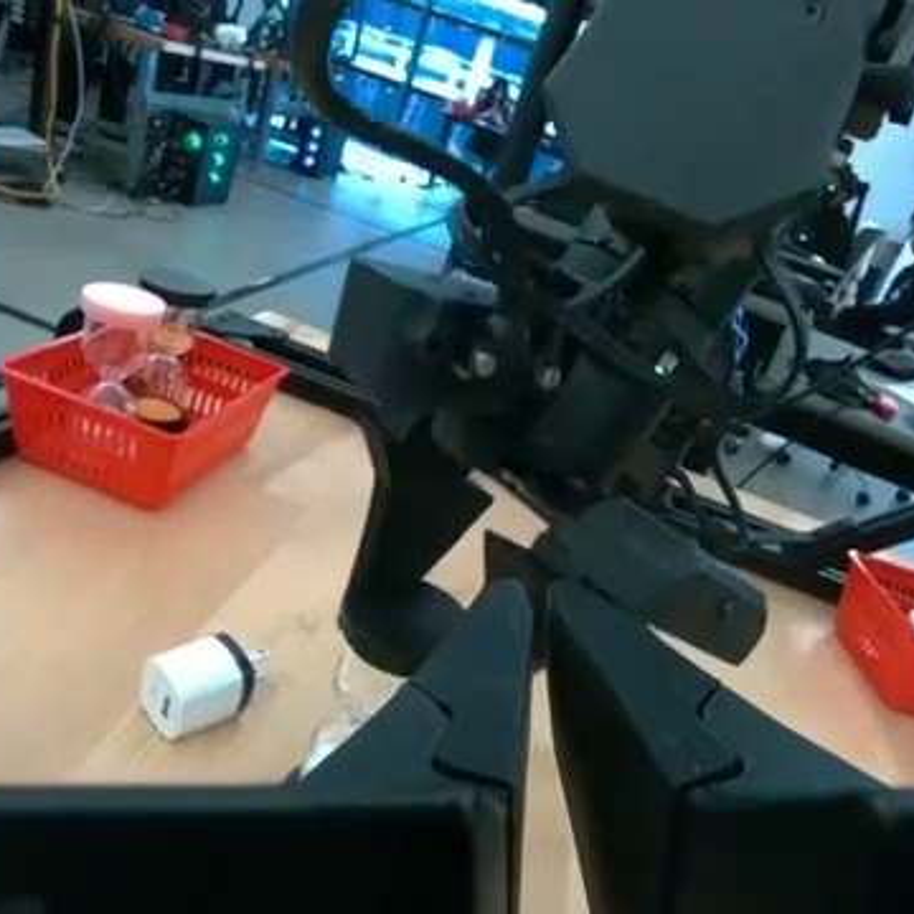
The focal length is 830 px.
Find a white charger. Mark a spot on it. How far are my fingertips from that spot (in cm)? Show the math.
Where the fingertips would meet: at (535, 610), depth ≈ 11.0 cm
White charger: at (201, 676), depth ≈ 32.0 cm
Forward = object depth - fingertip depth = 32.0 - 11.0 = 21.0 cm
Right of the fingertips ≈ -11.0 cm
Down from the fingertips ≈ 6.3 cm
Total distance = sqrt(forward^2 + right^2 + down^2) = sqrt(21.0^2 + (-11.0)^2 + 6.3^2) = 24.5 cm
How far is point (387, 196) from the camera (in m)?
5.298
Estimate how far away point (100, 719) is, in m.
0.321
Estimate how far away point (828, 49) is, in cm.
16.9
